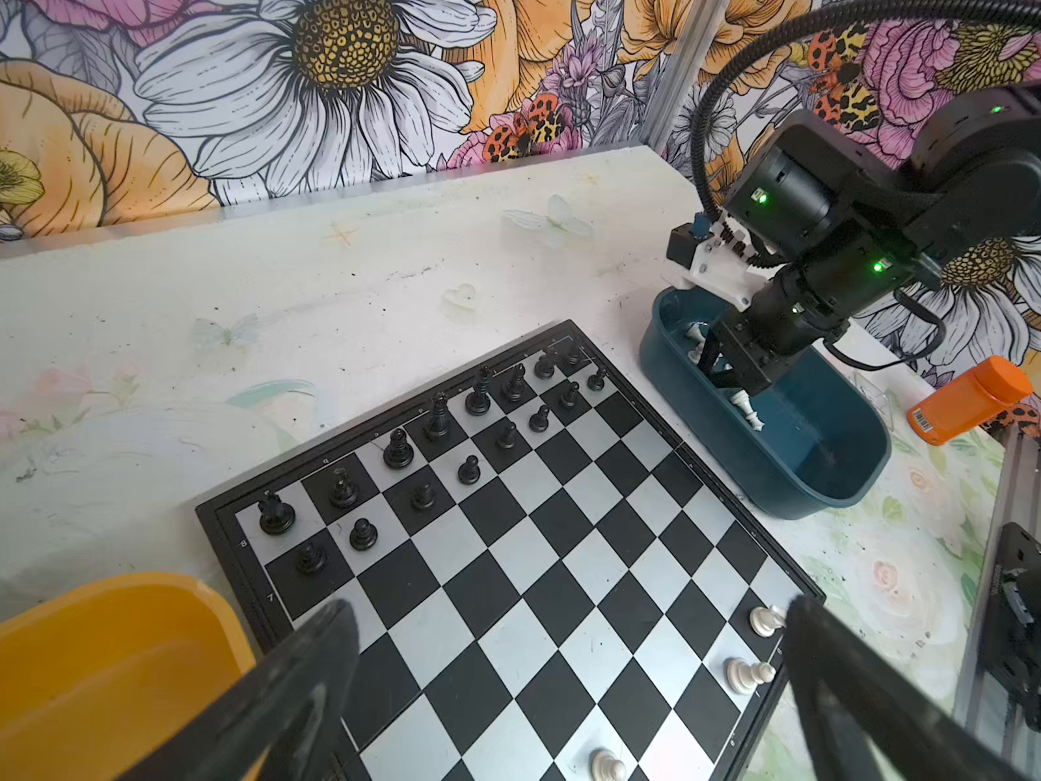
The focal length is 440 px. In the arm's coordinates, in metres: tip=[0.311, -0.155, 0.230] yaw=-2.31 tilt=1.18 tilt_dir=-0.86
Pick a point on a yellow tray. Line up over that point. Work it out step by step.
Yellow tray: at (101, 671)
Going straight down, the gripper lands at: (469, 717)
Gap right in the picture: about -0.179 m
Gap up in the picture: about 0.015 m
Picture right, in the arm's axes = (cos(yaw), sin(yaw)) = (cos(-2.31), sin(-2.31)) = (-0.674, -0.739)
Picture up, in the arm's axes = (-sin(yaw), cos(yaw)) = (0.739, -0.674)
Move = gap right * picture right + gap up * picture up = -0.179 * (-0.674, -0.739) + 0.015 * (0.739, -0.674) = (0.132, 0.122) m
Goal = tip + move = (0.311, -0.155) + (0.132, 0.122) = (0.443, -0.033) m
Length of the move = sqrt(0.132^2 + 0.122^2) = 0.180 m
Lined up already (within 0.02 m)? 0.180 >= 0.02, so no
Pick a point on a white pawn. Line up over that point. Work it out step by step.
White pawn: at (742, 673)
Going straight down, the gripper lands at: (469, 717)
Gap right in the picture: about 0.177 m
Gap up in the picture: about 0.023 m
Picture right, in the arm's axes = (cos(yaw), sin(yaw)) = (cos(-2.31), sin(-2.31)) = (-0.674, -0.739)
Picture up, in the arm's axes = (-sin(yaw), cos(yaw)) = (0.739, -0.674)
Move = gap right * picture right + gap up * picture up = 0.177 * (-0.674, -0.739) + 0.023 * (0.739, -0.674) = (-0.102, -0.146) m
Goal = tip + move = (0.311, -0.155) + (-0.102, -0.146) = (0.209, -0.301) m
Length of the move = sqrt((-0.102)^2 + (-0.146)^2) = 0.178 m
Lined up already (within 0.02 m)? 0.178 >= 0.02, so no
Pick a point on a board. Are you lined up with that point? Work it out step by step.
Board: at (552, 603)
Going straight down, the gripper lands at: (469, 717)
Gap right in the picture: about 0.046 m
Gap up in the picture: about 0.058 m
Picture right, in the arm's axes = (cos(yaw), sin(yaw)) = (cos(-2.31), sin(-2.31)) = (-0.674, -0.739)
Picture up, in the arm's axes = (-sin(yaw), cos(yaw)) = (0.739, -0.674)
Move = gap right * picture right + gap up * picture up = 0.046 * (-0.674, -0.739) + 0.058 * (0.739, -0.674) = (0.012, -0.073) m
Goal = tip + move = (0.311, -0.155) + (0.012, -0.073) = (0.323, -0.228) m
Length of the move = sqrt(0.012^2 + (-0.073)^2) = 0.074 m
Lined up (within 0.02 m)? 0.074 >= 0.02, so no
